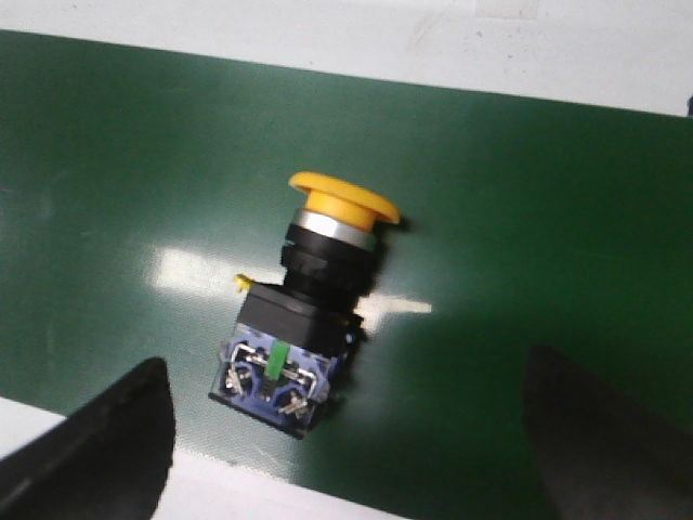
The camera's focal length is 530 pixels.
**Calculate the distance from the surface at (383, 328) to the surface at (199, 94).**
Roughly 119 mm

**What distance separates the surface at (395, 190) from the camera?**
Roughly 195 mm

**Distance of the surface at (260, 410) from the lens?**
Roughly 159 mm

